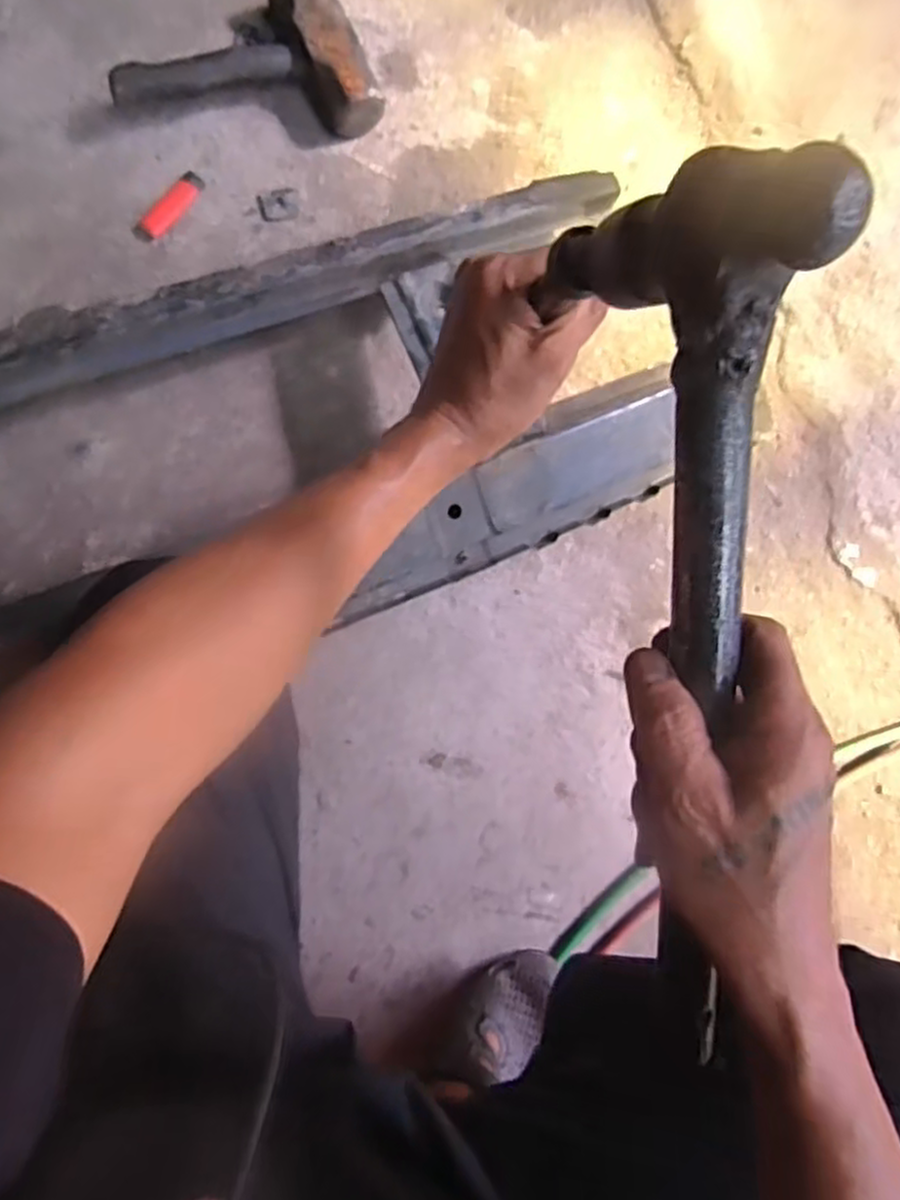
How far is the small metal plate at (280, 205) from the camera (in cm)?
77.9
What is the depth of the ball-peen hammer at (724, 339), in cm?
28.8
